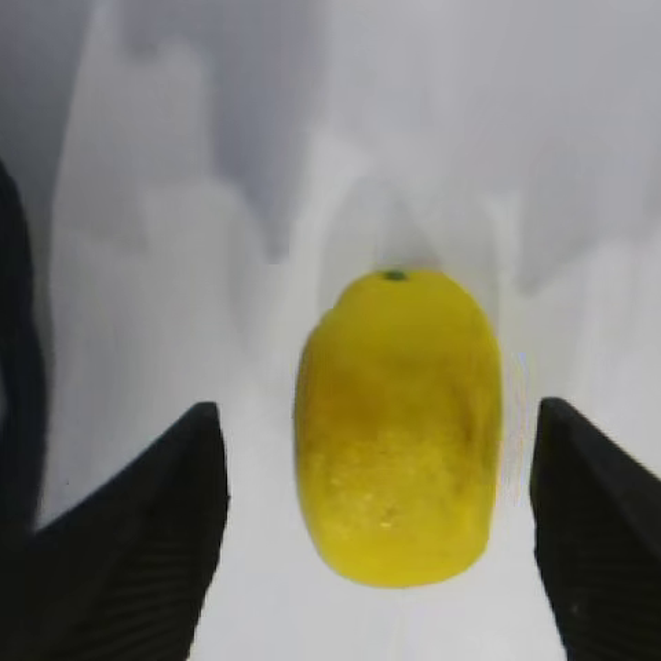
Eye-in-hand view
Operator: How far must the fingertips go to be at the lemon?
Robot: About 17 millimeters.
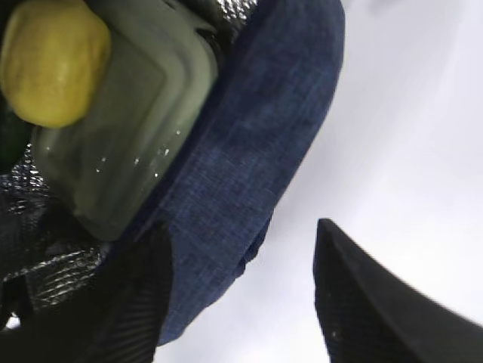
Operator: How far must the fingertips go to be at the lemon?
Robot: About 137 millimeters.
